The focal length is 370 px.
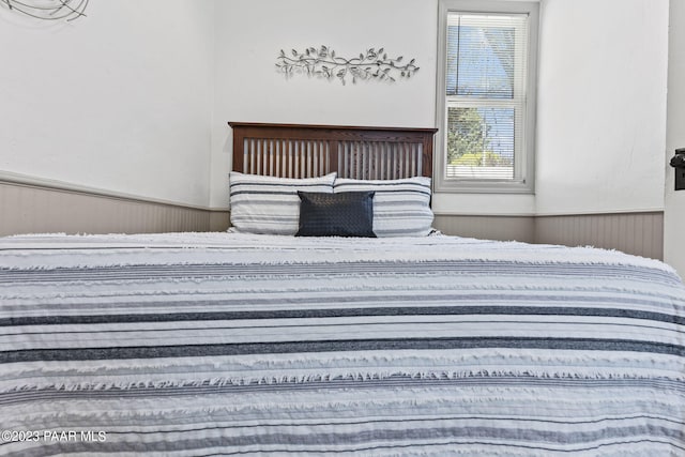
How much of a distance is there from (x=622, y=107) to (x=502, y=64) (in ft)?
3.69

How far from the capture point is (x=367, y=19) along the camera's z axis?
254 cm

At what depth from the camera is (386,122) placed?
8.43 feet

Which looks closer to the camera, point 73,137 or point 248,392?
point 248,392

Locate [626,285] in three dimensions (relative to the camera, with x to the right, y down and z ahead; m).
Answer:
(0.64, 0.13, 0.82)

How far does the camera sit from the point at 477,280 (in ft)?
2.63

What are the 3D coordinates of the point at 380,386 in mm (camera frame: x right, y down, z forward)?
(78, 324, 749)

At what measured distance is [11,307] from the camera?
71 centimetres

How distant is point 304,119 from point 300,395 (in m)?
2.11

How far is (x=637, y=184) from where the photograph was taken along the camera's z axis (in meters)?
1.65

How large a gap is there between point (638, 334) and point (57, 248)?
4.10 ft

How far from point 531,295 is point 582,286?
4.9 inches

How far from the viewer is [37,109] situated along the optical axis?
1108 mm

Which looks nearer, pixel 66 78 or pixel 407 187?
pixel 66 78

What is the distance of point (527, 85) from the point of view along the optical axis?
2.63 m

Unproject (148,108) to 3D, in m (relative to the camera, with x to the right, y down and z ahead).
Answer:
(-0.90, -0.56, 1.70)

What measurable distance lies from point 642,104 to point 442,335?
5.21 ft

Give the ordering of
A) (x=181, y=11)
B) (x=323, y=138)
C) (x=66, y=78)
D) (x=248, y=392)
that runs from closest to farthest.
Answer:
(x=248, y=392), (x=66, y=78), (x=181, y=11), (x=323, y=138)

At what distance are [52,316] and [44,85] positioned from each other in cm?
82

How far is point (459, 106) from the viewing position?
2660 mm

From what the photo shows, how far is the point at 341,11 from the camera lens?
99.7 inches

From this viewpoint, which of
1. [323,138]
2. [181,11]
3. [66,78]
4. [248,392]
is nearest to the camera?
[248,392]

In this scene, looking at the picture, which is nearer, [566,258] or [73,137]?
[566,258]
